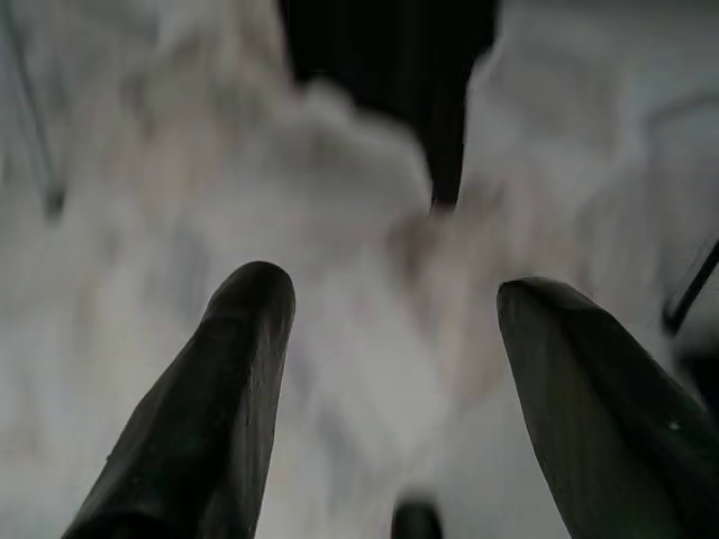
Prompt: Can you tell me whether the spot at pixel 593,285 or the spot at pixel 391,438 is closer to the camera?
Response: The spot at pixel 391,438.

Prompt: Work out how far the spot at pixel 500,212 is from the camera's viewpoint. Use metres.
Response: 0.808 m.

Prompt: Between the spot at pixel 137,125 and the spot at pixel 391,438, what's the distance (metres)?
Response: 0.730 m.

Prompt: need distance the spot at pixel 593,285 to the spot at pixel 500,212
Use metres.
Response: 0.196 m.

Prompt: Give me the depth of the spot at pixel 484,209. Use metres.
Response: 0.811 m.

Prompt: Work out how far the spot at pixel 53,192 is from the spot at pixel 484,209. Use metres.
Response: 0.757 m.

